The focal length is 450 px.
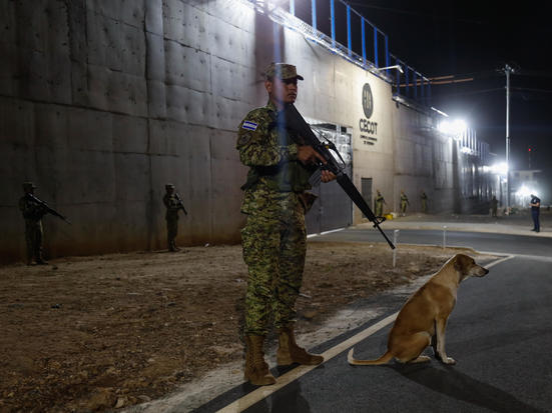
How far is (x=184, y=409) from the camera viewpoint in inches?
114

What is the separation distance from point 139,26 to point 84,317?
31.0ft

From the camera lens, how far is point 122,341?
4.31m

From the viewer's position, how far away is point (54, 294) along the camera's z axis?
6.13 m

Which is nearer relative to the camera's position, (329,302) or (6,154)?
(329,302)

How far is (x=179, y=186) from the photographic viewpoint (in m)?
13.2

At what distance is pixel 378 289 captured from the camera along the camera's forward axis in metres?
7.26

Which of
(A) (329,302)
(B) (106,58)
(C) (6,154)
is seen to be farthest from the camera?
(B) (106,58)

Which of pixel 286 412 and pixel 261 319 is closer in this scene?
pixel 286 412

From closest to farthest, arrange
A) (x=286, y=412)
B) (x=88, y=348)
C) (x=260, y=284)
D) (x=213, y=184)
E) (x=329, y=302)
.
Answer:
(x=286, y=412) < (x=260, y=284) < (x=88, y=348) < (x=329, y=302) < (x=213, y=184)

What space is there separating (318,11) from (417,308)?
21.3 meters

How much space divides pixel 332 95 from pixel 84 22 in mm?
13610

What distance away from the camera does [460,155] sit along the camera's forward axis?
4695 cm

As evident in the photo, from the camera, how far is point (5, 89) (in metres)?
9.30

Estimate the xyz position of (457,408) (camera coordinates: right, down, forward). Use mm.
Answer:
(1139, 1271, 2808)

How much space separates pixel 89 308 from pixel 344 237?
13.1 meters

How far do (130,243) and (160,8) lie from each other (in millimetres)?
6658

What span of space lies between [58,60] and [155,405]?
31.3ft

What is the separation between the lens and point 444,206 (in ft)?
137

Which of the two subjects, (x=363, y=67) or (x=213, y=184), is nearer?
(x=213, y=184)

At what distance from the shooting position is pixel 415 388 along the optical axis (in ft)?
10.3

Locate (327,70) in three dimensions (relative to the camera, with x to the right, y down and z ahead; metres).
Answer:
(2.49, -6.62, 21.77)

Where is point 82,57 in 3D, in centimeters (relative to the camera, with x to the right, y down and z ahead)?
(-460, -355, 1068)
